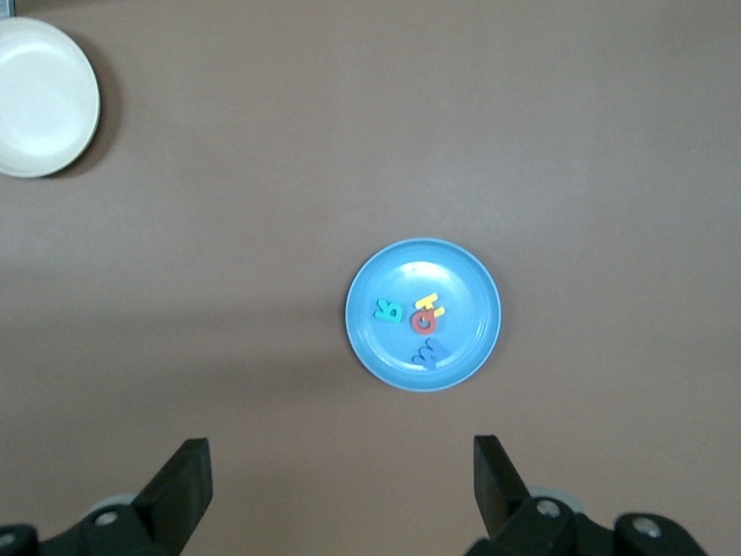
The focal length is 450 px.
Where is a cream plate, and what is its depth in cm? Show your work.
Position in the image: (46, 104)
Edges: (50, 24), (50, 174)
Size in pixels = 174 − 24 = 150 px
True size ≈ 18.8 cm
Depth = focal length × true size / size in pixels = 450 × 18.8 / 150 = 56.4 cm
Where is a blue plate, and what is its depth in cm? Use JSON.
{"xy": [468, 346], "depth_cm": 58.5}
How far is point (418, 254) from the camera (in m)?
0.578
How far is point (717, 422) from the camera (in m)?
0.587
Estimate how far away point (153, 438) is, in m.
0.625
